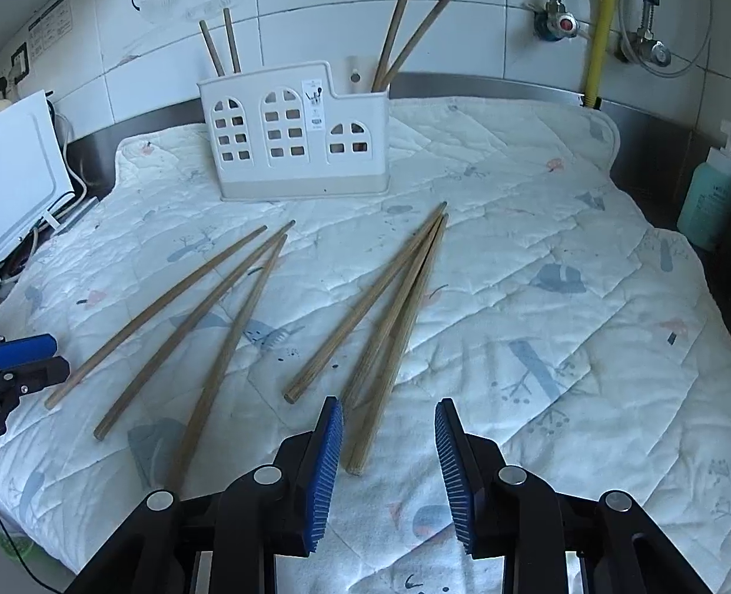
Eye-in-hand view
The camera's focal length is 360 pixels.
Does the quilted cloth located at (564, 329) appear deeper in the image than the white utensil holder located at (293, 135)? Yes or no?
no

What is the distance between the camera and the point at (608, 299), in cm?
21.6 cm

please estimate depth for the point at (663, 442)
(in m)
0.131 m

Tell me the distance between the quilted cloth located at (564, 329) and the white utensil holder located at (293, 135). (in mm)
291 mm

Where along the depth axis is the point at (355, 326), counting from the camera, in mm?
216 mm

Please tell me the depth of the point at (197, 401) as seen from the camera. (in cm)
17.9 cm

